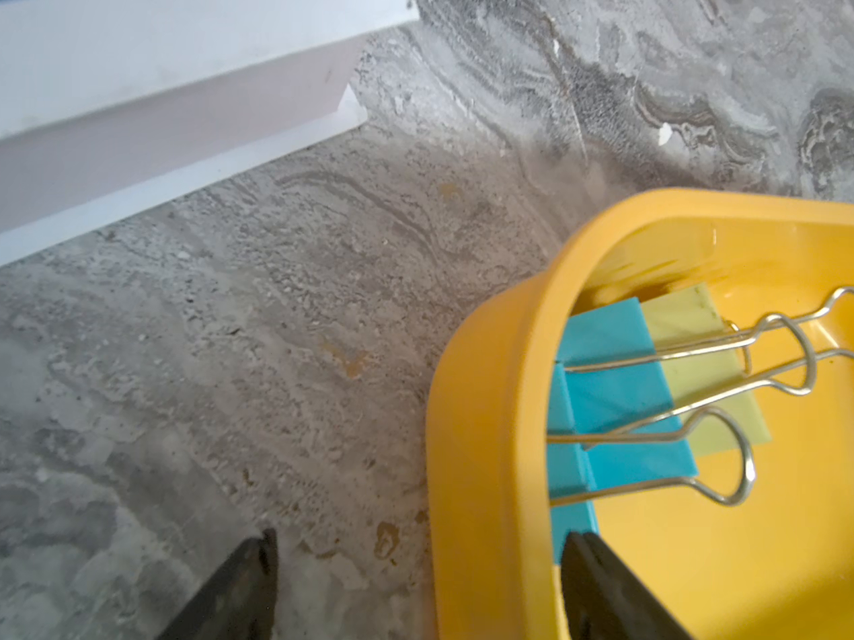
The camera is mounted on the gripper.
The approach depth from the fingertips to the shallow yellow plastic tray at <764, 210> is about 3.3 cm.
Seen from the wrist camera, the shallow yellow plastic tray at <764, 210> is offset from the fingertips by 7.4 cm to the right.
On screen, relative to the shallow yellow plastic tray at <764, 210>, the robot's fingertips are lower.
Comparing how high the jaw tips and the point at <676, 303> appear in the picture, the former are lower.
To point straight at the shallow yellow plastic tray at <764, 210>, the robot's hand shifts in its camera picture up.
